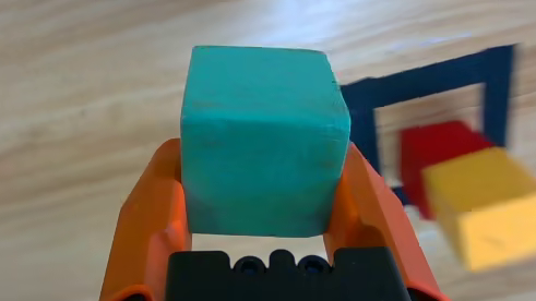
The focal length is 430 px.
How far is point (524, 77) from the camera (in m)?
0.251
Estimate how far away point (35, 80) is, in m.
0.242
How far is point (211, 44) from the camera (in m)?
0.235
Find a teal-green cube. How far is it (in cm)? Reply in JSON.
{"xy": [264, 112], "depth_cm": 10.1}
